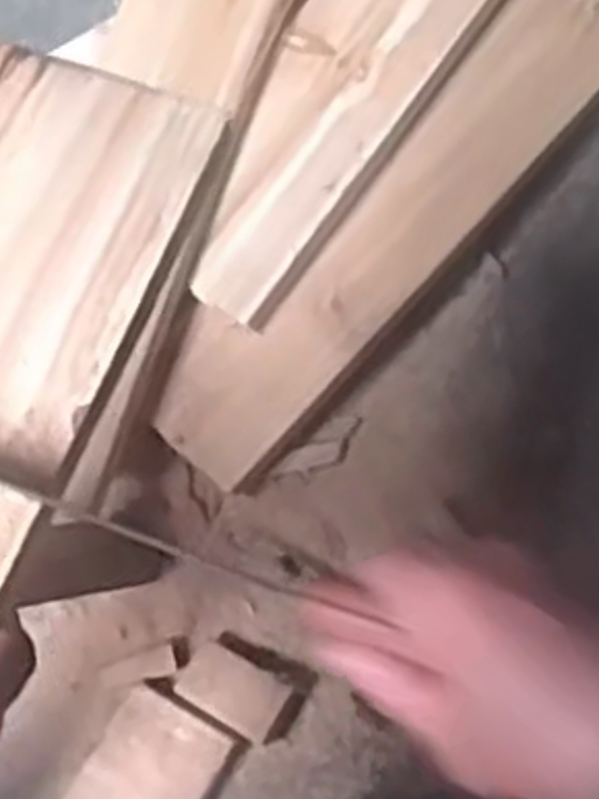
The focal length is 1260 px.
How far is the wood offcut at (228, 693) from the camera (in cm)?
88.3
